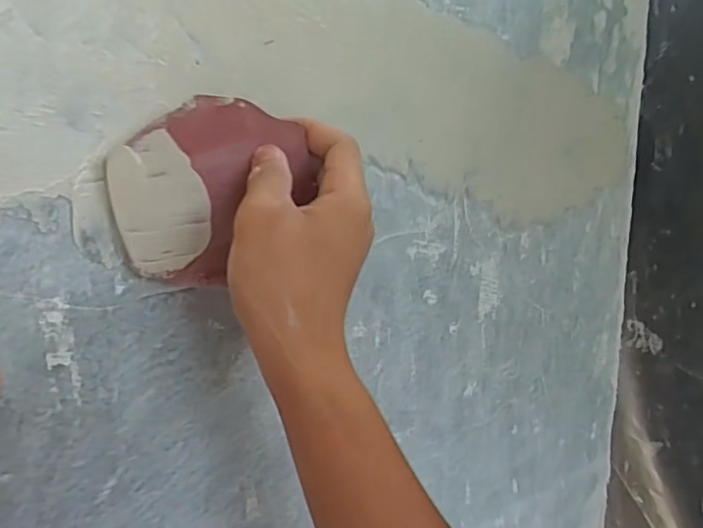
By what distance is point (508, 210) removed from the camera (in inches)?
19.51

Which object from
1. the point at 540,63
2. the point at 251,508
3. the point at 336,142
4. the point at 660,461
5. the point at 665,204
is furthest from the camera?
the point at 660,461

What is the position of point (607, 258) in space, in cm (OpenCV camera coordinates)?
(29.6, -0.7, 61.0)

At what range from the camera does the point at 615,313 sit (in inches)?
25.16

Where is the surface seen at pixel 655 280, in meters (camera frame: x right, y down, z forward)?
(0.407, 0.022, 0.700)

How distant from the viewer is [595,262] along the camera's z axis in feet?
1.944

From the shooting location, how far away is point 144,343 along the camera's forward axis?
0.304 metres

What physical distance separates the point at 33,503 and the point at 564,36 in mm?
549

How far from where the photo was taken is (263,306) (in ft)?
0.808

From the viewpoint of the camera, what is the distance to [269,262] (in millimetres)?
242

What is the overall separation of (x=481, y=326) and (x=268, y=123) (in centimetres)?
28.3

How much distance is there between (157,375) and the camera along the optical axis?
0.310m

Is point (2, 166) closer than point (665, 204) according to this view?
Yes

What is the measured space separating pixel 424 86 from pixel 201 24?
0.571 feet

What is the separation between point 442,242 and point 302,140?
18.1 centimetres

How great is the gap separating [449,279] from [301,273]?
0.780 ft

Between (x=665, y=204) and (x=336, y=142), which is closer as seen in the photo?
(x=336, y=142)

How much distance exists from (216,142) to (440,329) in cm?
24.8

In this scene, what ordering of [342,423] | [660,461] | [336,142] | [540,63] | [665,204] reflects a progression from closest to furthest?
[342,423] < [336,142] < [540,63] < [665,204] < [660,461]

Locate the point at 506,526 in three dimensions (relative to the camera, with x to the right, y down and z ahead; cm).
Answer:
(15.7, 26.5, 54.1)

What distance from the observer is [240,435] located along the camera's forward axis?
34.5 cm

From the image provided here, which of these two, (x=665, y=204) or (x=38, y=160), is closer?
(x=38, y=160)

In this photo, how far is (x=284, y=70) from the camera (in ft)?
1.109
